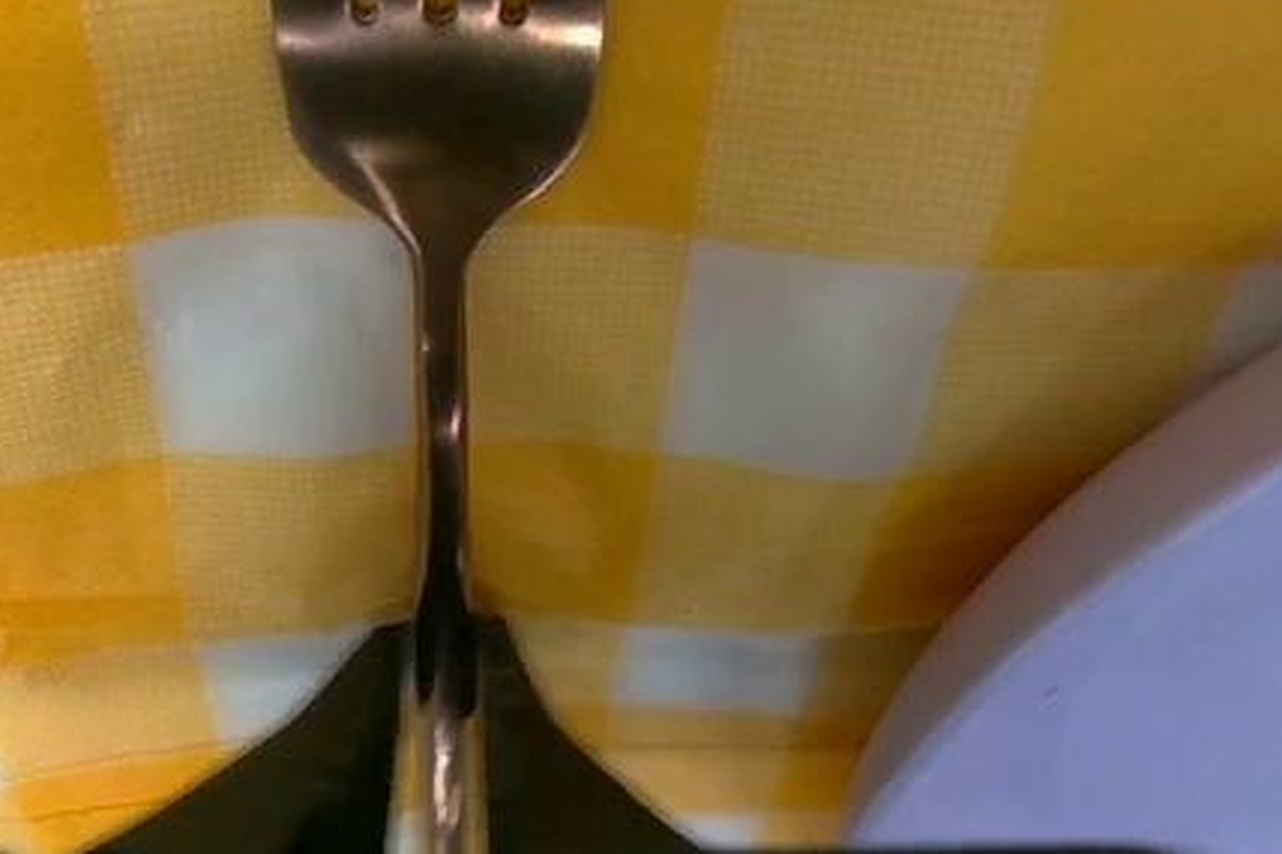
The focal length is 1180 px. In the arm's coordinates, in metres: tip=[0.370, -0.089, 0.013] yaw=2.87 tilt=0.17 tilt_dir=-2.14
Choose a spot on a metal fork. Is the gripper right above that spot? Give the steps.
Metal fork: pixel (438, 106)
Going straight down, the gripper lands at: (434, 636)
Error right in the image: about 0.002 m
Error up in the image: about 0.072 m
Image right, in the arm's axes = (cos(yaw), sin(yaw)) = (cos(2.87), sin(2.87)) = (-0.963, 0.268)
Image up, in the arm's axes = (-sin(yaw), cos(yaw)) = (-0.268, -0.963)
Move = error right * image right + error up * image up = 0.002 * (-0.963, 0.268) + 0.072 * (-0.268, -0.963) = (-0.021, -0.069) m
Goal = tip + move = (0.370, -0.089) + (-0.021, -0.069) = (0.349, -0.158) m
Length of the move = sqrt((-0.021)^2 + (-0.069)^2) = 0.072 m
Lined up (within 0.02 m)? 0.072 >= 0.02, so no
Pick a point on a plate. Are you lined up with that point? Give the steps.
Plate: pixel (1232, 675)
Going straight down, the gripper lands at: (434, 636)
Error right in the image: about 0.102 m
Error up in the image: about -0.004 m
Image right, in the arm's axes = (cos(yaw), sin(yaw)) = (cos(2.87), sin(2.87)) = (-0.963, 0.268)
Image up, in the arm's axes = (-sin(yaw), cos(yaw)) = (-0.268, -0.963)
Move = error right * image right + error up * image up = 0.102 * (-0.963, 0.268) + (-0.004) * (-0.268, -0.963) = (-0.097, 0.031) m
Goal = tip + move = (0.370, -0.089) + (-0.097, 0.031) = (0.273, -0.058) m
Length of the move = sqrt((-0.097)^2 + 0.031^2) = 0.102 m
Lined up (within 0.02 m)? 0.102 >= 0.02, so no
